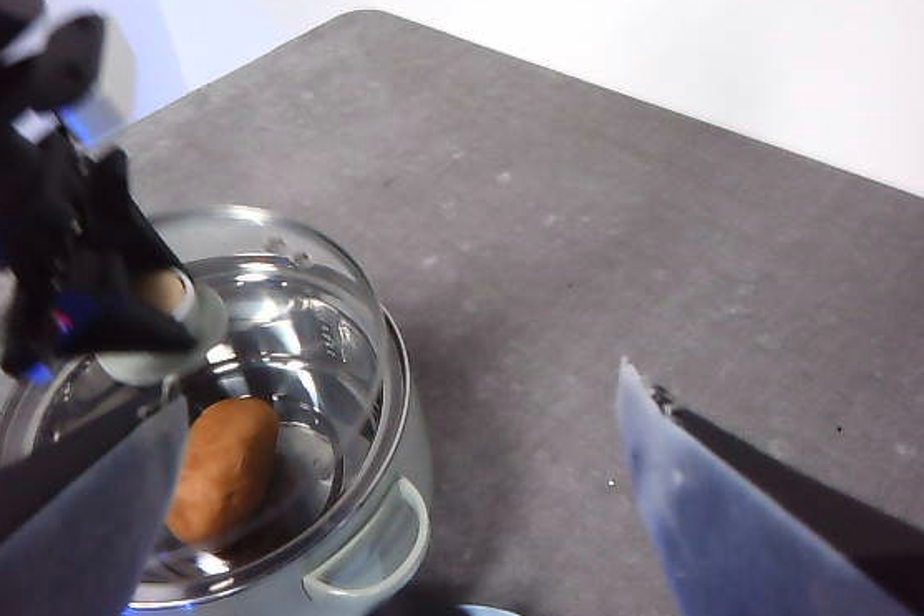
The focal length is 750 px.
Compute the distance between the fingertips and the orange-brown potato at (229, 455). In millimeters, please. Roughly is fine. Digits only.
Answer:
333
